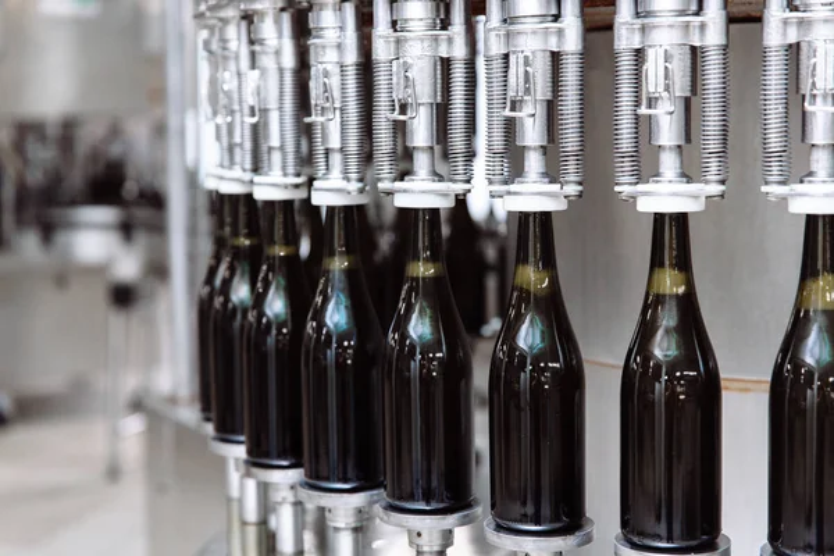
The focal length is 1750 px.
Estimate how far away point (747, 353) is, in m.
1.832
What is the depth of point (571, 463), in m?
1.609
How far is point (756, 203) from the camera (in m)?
1.811
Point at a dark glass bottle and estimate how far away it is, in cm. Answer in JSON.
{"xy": [670, 409], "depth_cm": 155.9}
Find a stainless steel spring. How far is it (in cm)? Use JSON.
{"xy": [776, 116], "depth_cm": 146.4}
